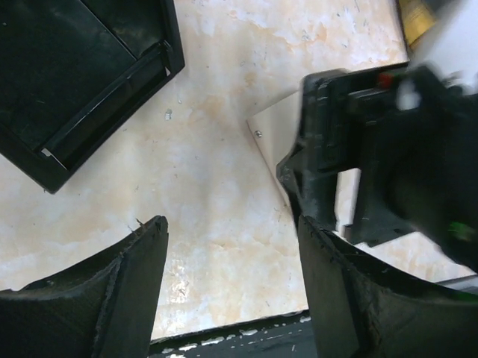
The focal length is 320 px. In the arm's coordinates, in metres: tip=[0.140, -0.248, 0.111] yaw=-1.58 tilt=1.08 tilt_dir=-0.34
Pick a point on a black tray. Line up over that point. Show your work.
Black tray: at (42, 68)
Spot straight below the gripper: (159, 219)
Offset right in the picture ~ -0.080 m
Offset up in the picture ~ 0.094 m
Picture right, in the arm's axes = (cos(yaw), sin(yaw)) = (cos(-1.58), sin(-1.58)) = (-0.009, -1.000)
Picture up, in the arm's axes = (-sin(yaw), cos(yaw)) = (1.000, -0.009)
Move = offset right * picture right + offset up * picture up = -0.080 * (-0.009, -1.000) + 0.094 * (1.000, -0.009) = (0.095, 0.079) m
Goal = tip + move = (0.140, -0.248) + (0.095, 0.079) = (0.235, -0.169) m
Distance to move = sqrt(0.095**2 + 0.079**2) = 0.124 m
Lined up before the move (within 0.02 m)? 0.124 >= 0.02, so no
